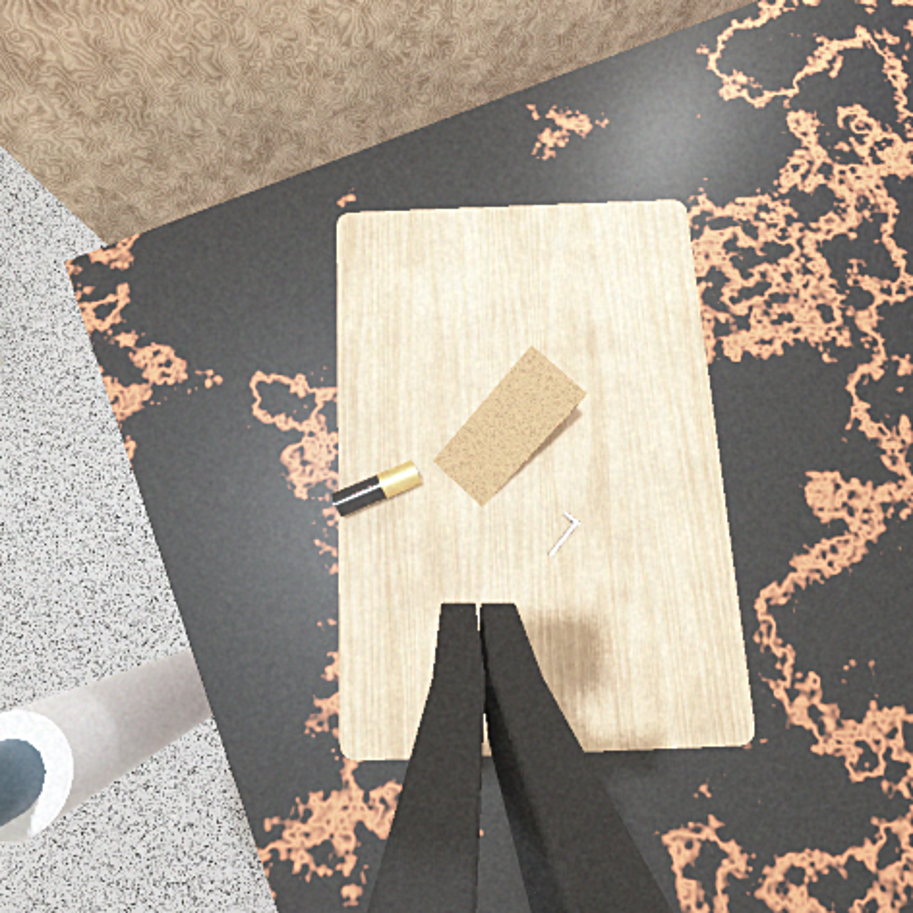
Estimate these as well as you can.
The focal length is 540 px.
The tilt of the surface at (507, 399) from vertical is 64°.
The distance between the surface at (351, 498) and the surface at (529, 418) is 15 cm.
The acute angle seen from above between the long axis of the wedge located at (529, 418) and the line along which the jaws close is 46°.
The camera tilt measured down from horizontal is 79°.
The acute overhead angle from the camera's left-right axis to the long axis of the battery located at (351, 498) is 24°.
